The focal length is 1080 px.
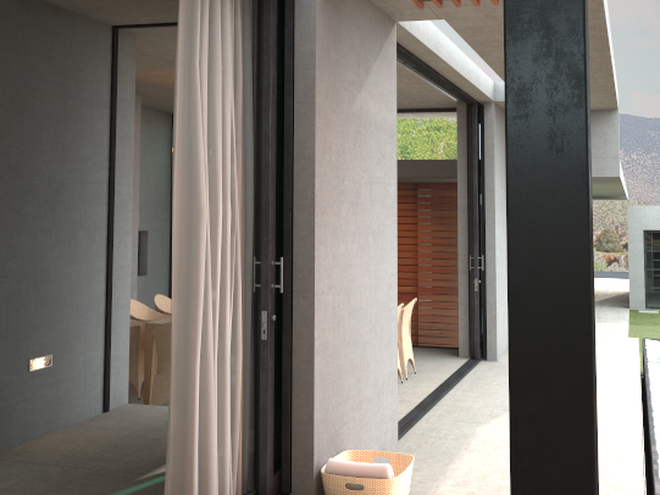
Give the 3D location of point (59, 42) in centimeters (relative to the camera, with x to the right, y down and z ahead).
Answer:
(-191, -144, 739)

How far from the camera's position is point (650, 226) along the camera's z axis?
98.2 feet

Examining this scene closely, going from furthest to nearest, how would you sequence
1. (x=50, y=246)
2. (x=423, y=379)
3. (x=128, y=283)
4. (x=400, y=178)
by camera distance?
1. (x=400, y=178)
2. (x=423, y=379)
3. (x=128, y=283)
4. (x=50, y=246)

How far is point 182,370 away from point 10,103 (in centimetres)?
251

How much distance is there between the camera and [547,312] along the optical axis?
168 centimetres

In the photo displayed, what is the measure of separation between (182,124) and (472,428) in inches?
206

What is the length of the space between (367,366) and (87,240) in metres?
2.30

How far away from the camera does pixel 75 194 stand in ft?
25.3

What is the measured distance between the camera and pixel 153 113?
1521 cm

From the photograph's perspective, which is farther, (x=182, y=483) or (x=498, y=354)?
(x=498, y=354)

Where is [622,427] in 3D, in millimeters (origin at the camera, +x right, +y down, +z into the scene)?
(2533, 1533, 9878)

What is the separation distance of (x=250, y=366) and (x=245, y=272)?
52cm

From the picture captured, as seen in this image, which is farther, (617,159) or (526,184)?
(617,159)

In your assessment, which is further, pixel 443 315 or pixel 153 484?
pixel 443 315

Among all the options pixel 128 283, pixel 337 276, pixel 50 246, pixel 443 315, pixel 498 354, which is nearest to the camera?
pixel 337 276

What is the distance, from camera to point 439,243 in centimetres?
1856

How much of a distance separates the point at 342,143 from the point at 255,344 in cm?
132

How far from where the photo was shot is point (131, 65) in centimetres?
851

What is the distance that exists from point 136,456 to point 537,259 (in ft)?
18.2

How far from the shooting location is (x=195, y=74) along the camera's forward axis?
5.30 metres

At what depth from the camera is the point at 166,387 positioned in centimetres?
944

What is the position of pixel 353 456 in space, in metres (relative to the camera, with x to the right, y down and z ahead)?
(0.13, 1.21, 6.57)

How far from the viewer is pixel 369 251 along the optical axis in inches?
283
